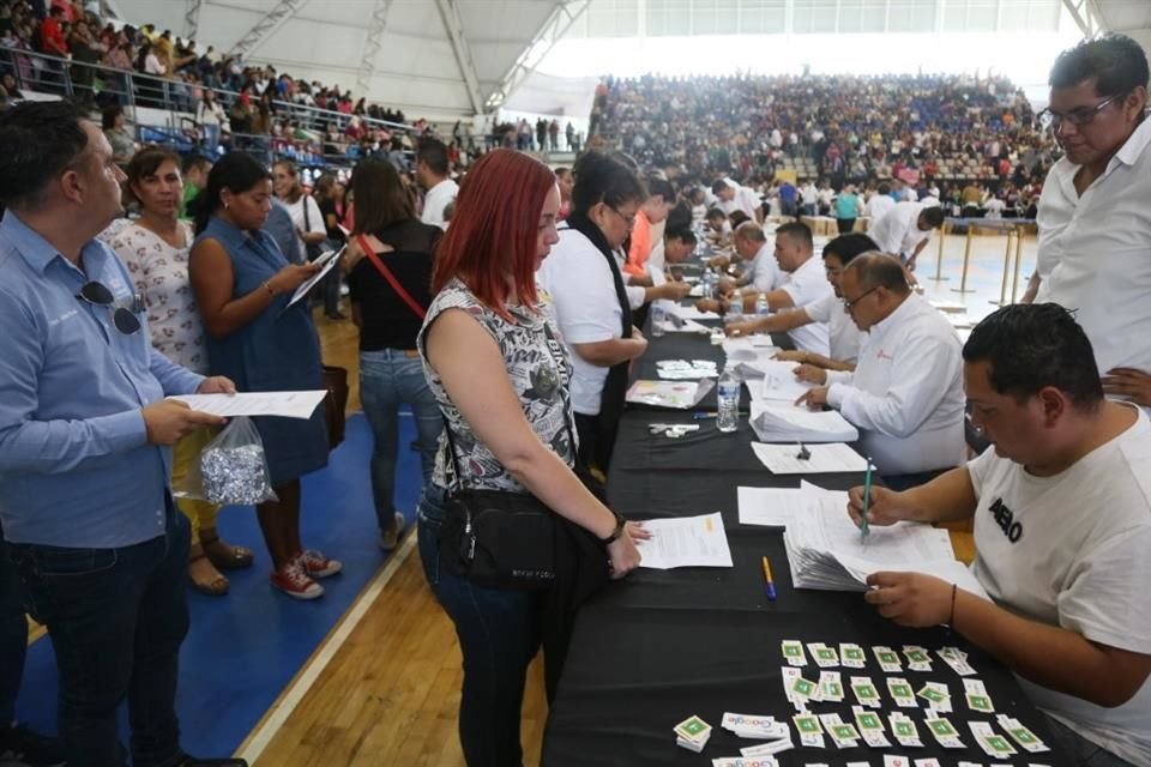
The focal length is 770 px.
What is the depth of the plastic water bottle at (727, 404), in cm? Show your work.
Endpoints: (729, 368), (727, 432)
Physical span ≈ 20.3 cm
Span in the image = √((729 - 727)² + (432 - 368)²) = 64 px
Depth = focal length × physical span / span in the image = 770 × 20.3 / 64 = 244.2 cm
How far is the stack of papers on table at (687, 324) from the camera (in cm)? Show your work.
Endpoints: (656, 325), (709, 328)
Physical span ≈ 29.0 cm
Span in the image = √((709 - 656)² + (328 - 325)²) = 53 px
Depth = focal length × physical span / span in the image = 770 × 29.0 / 53 = 421.3 cm
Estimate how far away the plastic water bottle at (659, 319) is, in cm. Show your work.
Endpoints: (659, 301), (657, 336)
Physical span ≈ 19.9 cm
Span in the image = √((659 - 657)² + (336 - 301)²) = 35 px
Depth = focal length × physical span / span in the image = 770 × 19.9 / 35 = 437.8 cm
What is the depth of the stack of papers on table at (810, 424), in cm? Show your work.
Endpoints: (748, 422), (856, 428)
Physical span ≈ 31.9 cm
Span in the image = √((856 - 748)² + (428 - 422)²) = 108 px
Depth = focal length × physical span / span in the image = 770 × 31.9 / 108 = 227.4 cm
